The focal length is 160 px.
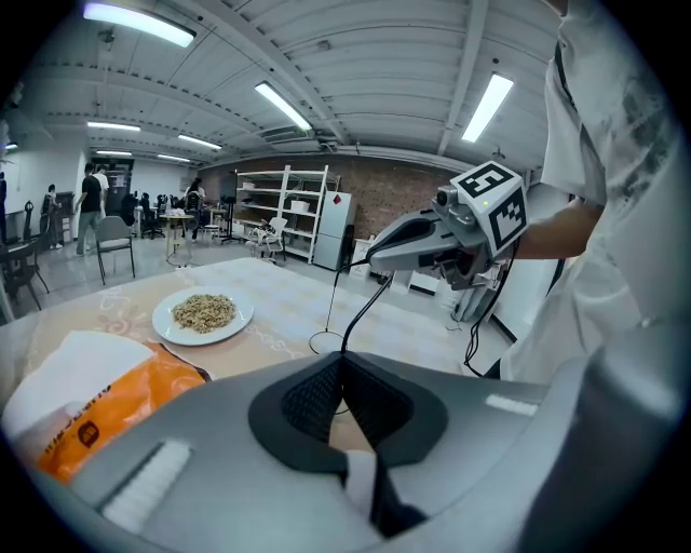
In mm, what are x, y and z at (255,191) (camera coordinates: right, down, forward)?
(-2152, -2068, 3670)

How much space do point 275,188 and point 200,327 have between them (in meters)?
4.359

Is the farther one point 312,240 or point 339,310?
point 312,240

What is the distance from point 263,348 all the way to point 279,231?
2.686 m

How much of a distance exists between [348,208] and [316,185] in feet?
3.936

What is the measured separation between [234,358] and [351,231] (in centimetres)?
322.7

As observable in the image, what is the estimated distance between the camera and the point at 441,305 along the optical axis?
2.420m

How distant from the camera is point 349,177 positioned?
10.640ft

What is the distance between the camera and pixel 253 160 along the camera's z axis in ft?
13.050

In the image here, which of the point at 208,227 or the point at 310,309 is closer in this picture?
the point at 310,309

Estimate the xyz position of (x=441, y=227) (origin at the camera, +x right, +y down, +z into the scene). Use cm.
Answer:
(12.2, -5.3, 17.0)

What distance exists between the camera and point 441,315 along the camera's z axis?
2136 mm

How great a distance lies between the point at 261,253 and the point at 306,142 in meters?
2.580

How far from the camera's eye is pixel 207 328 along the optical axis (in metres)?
0.172

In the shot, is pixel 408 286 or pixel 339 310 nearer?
pixel 339 310

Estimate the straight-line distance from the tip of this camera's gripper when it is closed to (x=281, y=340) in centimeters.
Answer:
13.4

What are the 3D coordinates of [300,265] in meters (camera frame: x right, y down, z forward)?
(-0.758, -0.126, 3.172)

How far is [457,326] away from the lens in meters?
1.891

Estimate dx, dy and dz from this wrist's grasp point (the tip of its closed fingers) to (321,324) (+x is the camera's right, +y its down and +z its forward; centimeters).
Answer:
(-3.7, 3.5, 14.9)

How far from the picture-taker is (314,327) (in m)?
0.248

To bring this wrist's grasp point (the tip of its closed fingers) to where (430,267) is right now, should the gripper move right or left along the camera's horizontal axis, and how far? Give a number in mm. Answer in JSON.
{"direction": "right", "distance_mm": 100}

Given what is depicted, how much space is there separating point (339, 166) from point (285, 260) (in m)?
2.400

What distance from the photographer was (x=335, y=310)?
1.019 ft

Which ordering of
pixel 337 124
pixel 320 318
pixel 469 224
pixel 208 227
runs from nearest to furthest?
pixel 469 224 → pixel 320 318 → pixel 337 124 → pixel 208 227

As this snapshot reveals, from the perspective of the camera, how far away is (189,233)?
128.30 inches

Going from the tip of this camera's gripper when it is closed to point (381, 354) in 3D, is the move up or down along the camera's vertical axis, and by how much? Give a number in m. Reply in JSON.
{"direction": "down", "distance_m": 0.069}

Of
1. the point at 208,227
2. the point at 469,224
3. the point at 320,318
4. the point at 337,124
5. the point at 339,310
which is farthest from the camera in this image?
the point at 208,227
